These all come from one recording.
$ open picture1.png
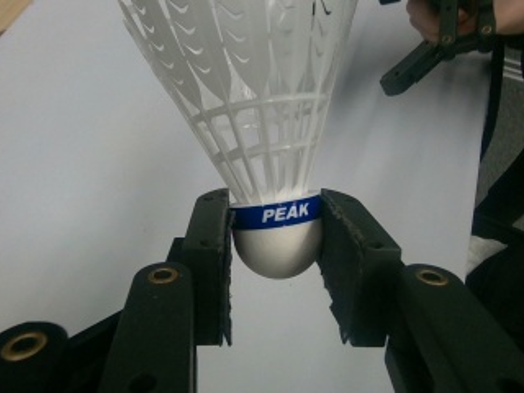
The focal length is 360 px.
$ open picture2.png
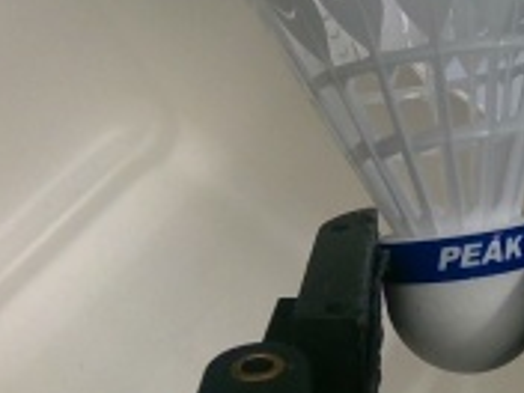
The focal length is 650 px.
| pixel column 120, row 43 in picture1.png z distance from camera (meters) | 0.370 |
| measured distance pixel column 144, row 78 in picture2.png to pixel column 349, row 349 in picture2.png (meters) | 0.262 |
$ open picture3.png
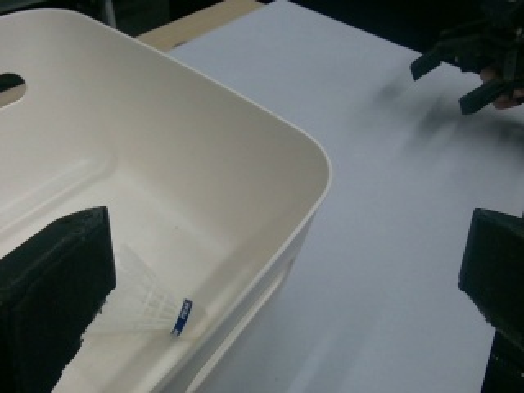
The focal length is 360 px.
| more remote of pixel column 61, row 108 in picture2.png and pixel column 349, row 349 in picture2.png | pixel column 61, row 108 in picture2.png |
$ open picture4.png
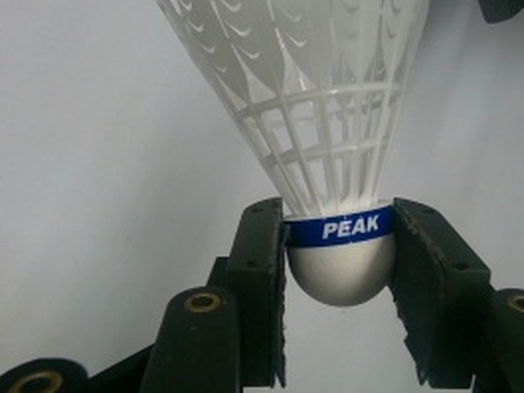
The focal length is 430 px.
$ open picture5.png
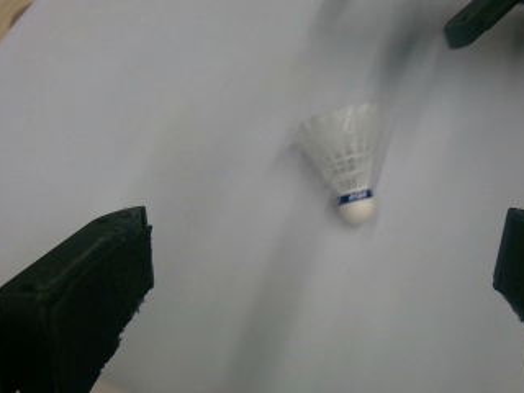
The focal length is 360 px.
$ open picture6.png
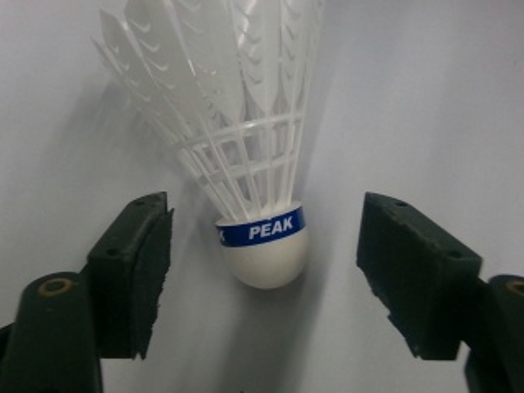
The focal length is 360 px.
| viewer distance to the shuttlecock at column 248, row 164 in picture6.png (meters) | 0.088 |
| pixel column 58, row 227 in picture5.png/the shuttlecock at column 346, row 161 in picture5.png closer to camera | shuttlecock at column 346, row 161 in picture5.png |
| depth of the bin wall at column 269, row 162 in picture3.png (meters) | 0.228 |
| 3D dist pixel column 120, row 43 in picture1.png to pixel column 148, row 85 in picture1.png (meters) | 0.068 |
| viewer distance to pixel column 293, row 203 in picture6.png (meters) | 0.098 |
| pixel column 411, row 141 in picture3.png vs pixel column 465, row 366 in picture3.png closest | pixel column 465, row 366 in picture3.png |
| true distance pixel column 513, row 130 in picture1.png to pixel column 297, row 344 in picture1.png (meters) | 1.223 |
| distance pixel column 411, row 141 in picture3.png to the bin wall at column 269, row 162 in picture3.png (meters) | 0.291 |
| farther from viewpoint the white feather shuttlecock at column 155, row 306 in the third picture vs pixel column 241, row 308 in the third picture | white feather shuttlecock at column 155, row 306 in the third picture |
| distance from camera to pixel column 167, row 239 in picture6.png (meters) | 0.089 |
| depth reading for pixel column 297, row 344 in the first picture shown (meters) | 0.262 |
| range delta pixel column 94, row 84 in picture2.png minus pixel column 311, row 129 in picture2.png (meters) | 0.071 |
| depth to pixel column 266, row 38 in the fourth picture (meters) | 0.069 |
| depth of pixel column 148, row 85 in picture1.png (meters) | 0.350 |
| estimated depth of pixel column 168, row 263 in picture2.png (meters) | 0.313 |
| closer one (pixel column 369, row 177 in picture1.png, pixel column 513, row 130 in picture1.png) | pixel column 369, row 177 in picture1.png |
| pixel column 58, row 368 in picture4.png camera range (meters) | 0.059 |
